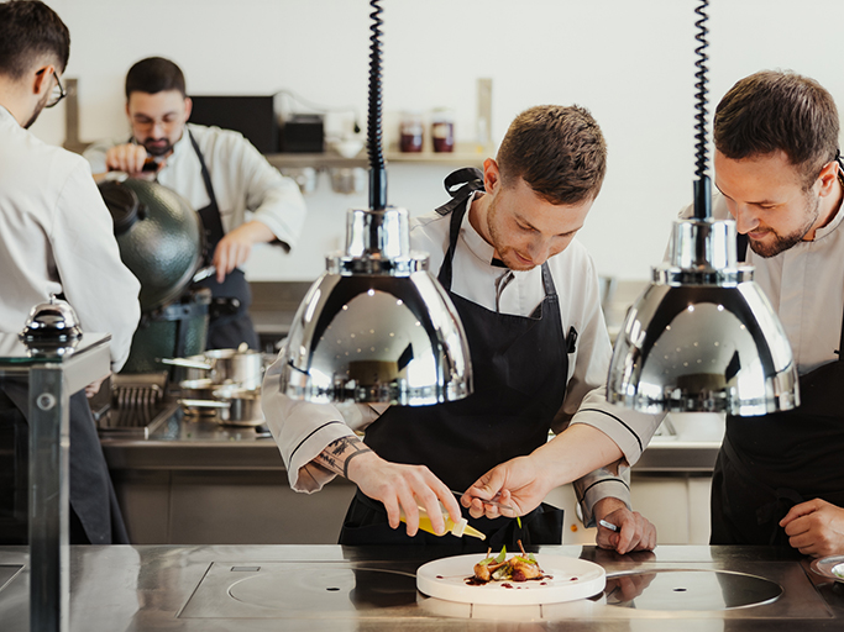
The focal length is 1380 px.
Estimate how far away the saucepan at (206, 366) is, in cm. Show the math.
Opposite edges: (162, 362), (264, 362)
Real span ≈ 25.9 cm
Apparent span = 264 - 162 = 102 px
Depth = focal length × real span / apparent span = 1380 × 25.9 / 102 = 350.4 cm
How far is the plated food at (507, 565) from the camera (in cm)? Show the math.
Opposite edges: (465, 579), (548, 574)
Real span ≈ 11.1 cm
Apparent span = √((548 - 465)² + (579 - 574)²) = 83 px
Depth = focal length × real span / apparent span = 1380 × 11.1 / 83 = 184.6 cm
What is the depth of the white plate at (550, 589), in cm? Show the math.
Opposite edges: (416, 581), (606, 579)
Real span ≈ 25.3 cm
Apparent span = √((606 - 416)² + (581 - 579)²) = 190 px
Depth = focal length × real span / apparent span = 1380 × 25.3 / 190 = 183.8 cm
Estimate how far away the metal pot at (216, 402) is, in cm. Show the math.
Opposite edges: (178, 400), (263, 412)
Real span ≈ 20.6 cm
Apparent span = √((263 - 178)² + (412 - 400)²) = 86 px
Depth = focal length × real span / apparent span = 1380 × 20.6 / 86 = 330.6 cm
